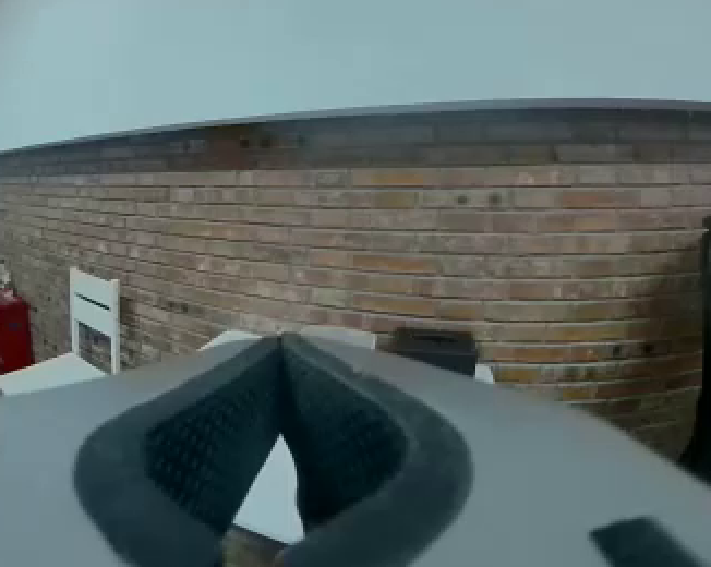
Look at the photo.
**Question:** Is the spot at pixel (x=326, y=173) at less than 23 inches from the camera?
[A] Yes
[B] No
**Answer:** B

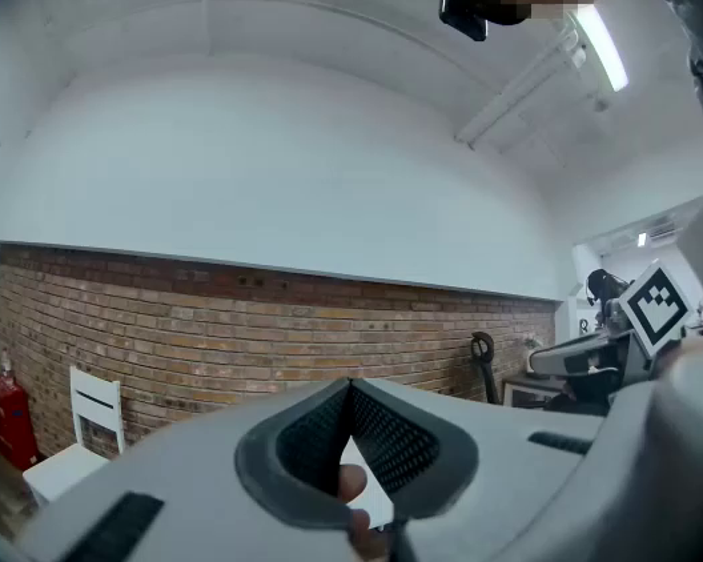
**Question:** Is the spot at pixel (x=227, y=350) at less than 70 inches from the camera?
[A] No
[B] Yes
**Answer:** B

